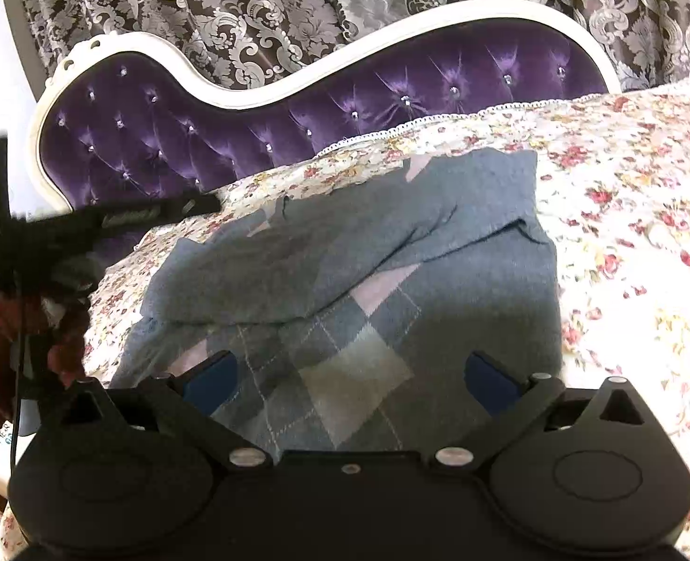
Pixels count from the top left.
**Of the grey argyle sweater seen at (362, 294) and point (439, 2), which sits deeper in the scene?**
point (439, 2)

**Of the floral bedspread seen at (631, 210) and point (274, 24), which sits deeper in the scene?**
point (274, 24)

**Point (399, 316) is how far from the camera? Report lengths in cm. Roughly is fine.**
22 cm

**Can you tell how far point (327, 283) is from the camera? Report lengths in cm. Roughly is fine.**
27 cm

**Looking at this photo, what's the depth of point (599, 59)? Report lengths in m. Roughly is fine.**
0.40 m

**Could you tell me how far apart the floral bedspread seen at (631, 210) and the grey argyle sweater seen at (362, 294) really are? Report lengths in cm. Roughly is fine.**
22 cm

